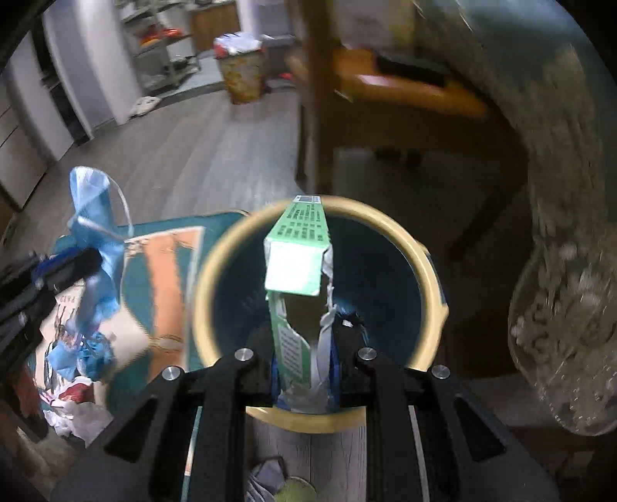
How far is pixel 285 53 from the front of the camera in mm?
944

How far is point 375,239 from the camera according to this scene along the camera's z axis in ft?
0.956

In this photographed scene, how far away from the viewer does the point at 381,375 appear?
0.064 metres

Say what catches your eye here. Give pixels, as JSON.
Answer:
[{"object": "mask", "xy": [95, 228]}]

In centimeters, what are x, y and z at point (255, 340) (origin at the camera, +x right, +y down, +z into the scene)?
(-2.0, 3.5, 8.9)

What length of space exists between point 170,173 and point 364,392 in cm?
96.2

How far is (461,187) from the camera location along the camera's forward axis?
0.669 m

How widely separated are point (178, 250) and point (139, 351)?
153 millimetres

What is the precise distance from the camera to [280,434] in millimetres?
367

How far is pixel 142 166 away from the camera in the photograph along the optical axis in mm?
831

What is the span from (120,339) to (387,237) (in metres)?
0.387

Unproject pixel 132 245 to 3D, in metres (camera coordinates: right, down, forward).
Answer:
(-0.286, -0.013, 0.316)

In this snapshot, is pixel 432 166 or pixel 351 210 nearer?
pixel 351 210

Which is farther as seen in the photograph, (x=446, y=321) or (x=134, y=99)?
(x=134, y=99)

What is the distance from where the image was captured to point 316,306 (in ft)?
0.210

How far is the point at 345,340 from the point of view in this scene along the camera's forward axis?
0.087 m

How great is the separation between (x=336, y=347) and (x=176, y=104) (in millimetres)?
1764
